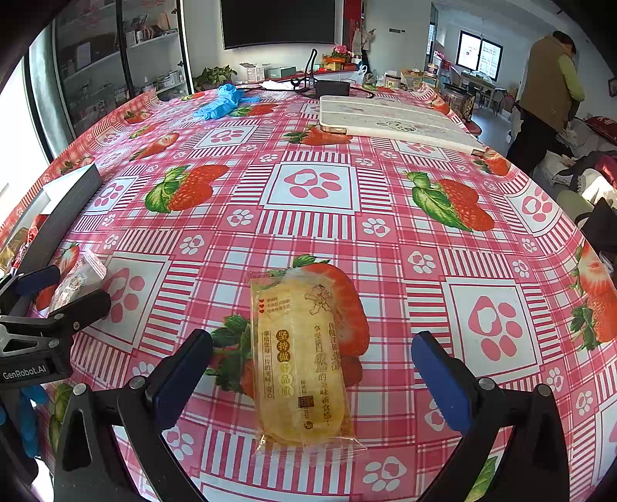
Of the point at (415, 149) and the point at (317, 107), the camera is farther from the point at (317, 107).
Of the point at (132, 129) and the point at (160, 245), the camera is farther from the point at (132, 129).
Of the point at (412, 356) and the point at (180, 400), the camera is farther from the point at (412, 356).
From the lens, the point at (418, 271) is about 5 inches away.
Measured in 3D, the distance from the point at (180, 400) to the point at (415, 149) is 12 inches.
